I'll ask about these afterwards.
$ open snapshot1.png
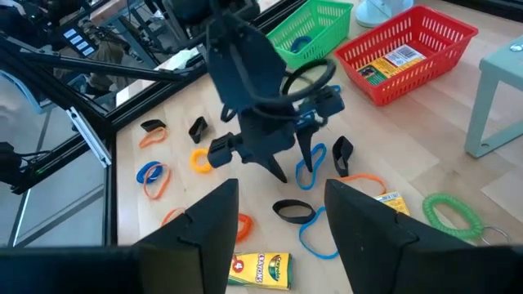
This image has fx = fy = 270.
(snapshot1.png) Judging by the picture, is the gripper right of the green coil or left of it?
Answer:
left
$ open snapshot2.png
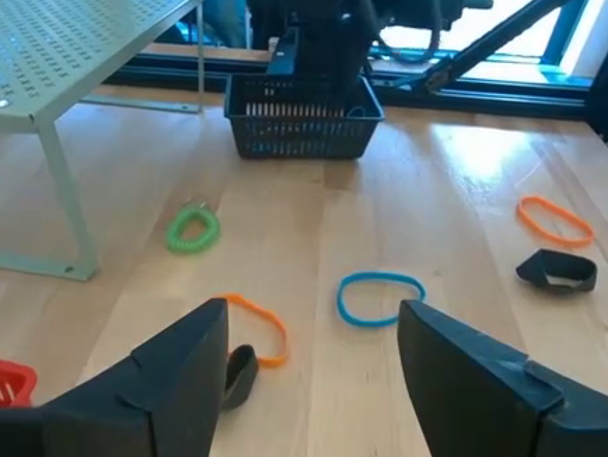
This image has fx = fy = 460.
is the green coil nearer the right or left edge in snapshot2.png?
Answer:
left
